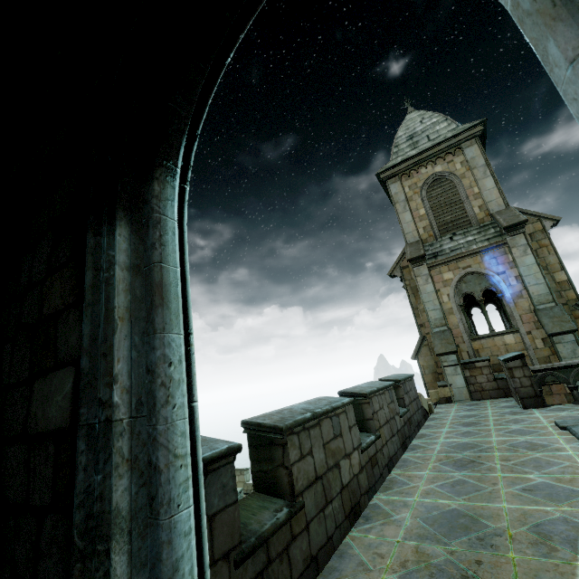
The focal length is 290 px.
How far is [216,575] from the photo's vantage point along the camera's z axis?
7.52 feet

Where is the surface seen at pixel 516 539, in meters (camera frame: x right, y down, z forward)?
(2.58, 2.85, 3.29)

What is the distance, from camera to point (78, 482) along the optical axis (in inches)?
44.4

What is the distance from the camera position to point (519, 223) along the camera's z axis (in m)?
12.6

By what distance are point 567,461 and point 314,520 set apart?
4806 mm

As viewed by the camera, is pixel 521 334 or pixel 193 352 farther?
pixel 521 334

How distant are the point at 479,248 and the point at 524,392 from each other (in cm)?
690

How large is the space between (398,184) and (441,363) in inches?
413

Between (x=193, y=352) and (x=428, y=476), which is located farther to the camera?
(x=428, y=476)

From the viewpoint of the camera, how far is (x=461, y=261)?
46.4 feet

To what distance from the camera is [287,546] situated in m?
3.01

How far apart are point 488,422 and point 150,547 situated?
34.0 feet

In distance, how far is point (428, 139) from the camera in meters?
17.3

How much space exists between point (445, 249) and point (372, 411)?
11.5m

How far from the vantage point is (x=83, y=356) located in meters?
1.27

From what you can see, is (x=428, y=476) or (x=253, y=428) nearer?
(x=253, y=428)

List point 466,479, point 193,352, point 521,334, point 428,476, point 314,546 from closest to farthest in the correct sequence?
point 193,352 < point 314,546 < point 466,479 < point 428,476 < point 521,334

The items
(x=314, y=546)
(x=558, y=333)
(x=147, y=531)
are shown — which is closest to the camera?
(x=147, y=531)

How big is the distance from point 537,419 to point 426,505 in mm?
5991

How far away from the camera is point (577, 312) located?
12.2 meters

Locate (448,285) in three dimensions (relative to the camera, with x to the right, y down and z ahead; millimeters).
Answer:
(7837, -201, 14289)

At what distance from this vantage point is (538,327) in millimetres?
12195

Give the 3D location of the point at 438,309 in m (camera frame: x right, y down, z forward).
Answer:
(7.35, 1.01, 14.30)
